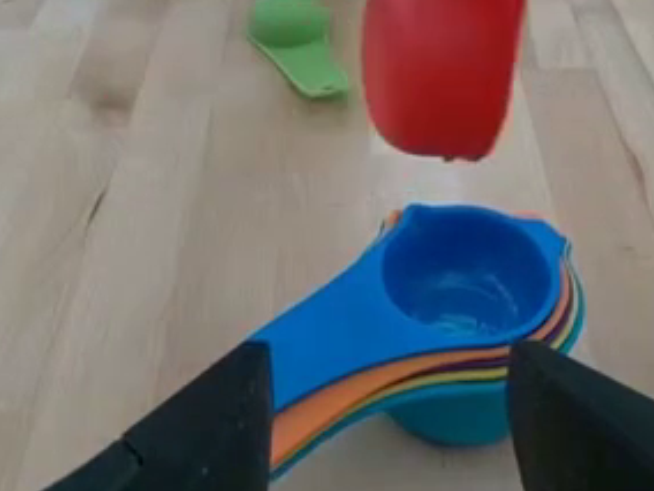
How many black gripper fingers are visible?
Two black gripper fingers are visible.

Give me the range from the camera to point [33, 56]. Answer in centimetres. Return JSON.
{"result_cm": 49.2}

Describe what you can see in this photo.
A stack of nested, brightly colored measuring cups sits between two black gripper fingers, above a light wooden surface. A red object hangs into view from the top edge, and a green scoop-like item lies farther back on the surface.

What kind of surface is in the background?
Light-colored wood

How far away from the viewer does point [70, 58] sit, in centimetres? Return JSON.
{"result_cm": 48.9}

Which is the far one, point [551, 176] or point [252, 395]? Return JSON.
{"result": "point [551, 176]"}

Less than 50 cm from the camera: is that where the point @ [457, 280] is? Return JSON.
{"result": true}

